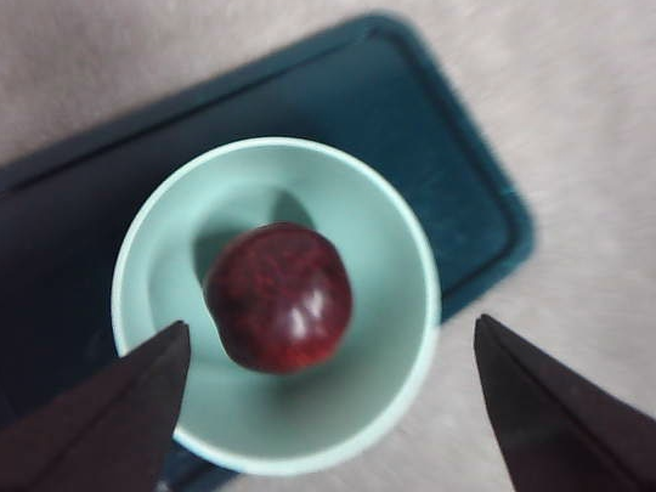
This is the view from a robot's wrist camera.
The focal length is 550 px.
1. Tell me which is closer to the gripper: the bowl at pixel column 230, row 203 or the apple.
The nearer one: the apple.
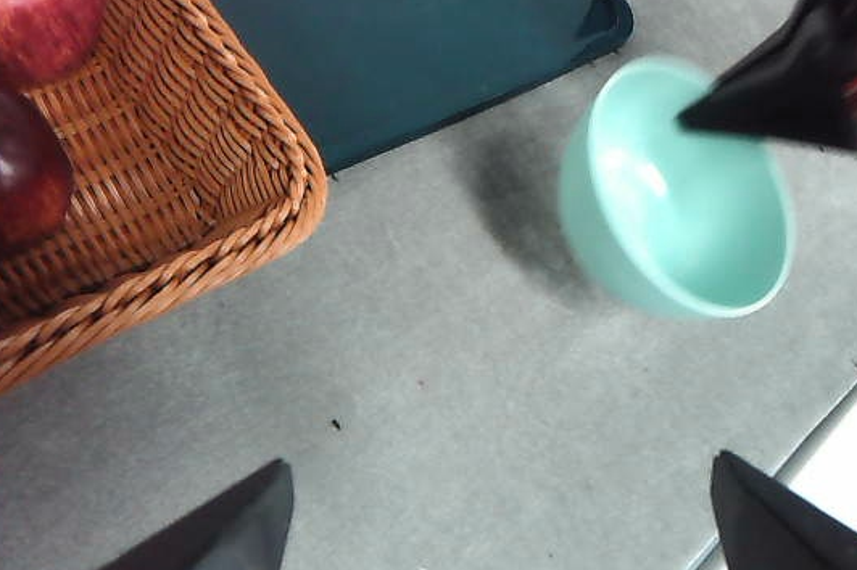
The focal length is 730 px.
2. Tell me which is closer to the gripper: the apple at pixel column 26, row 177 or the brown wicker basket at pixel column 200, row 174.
The nearer one: the apple.
